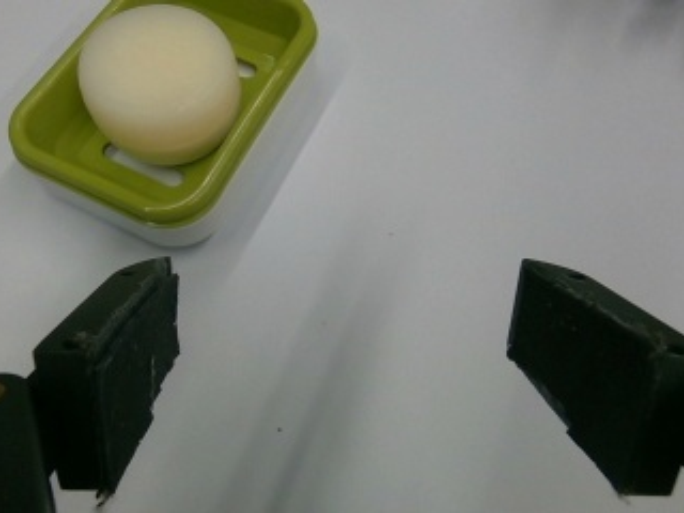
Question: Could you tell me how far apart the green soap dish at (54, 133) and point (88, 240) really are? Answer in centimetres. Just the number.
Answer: 4.8

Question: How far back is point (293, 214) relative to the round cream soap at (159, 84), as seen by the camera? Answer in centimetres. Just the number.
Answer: 3.6

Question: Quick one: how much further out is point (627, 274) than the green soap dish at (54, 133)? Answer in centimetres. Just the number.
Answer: 3.1

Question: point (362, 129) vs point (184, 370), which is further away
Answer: point (362, 129)

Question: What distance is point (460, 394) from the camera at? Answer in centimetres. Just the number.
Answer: 19.3

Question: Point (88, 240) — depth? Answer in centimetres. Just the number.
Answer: 19.8

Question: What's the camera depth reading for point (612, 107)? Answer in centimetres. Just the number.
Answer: 25.8

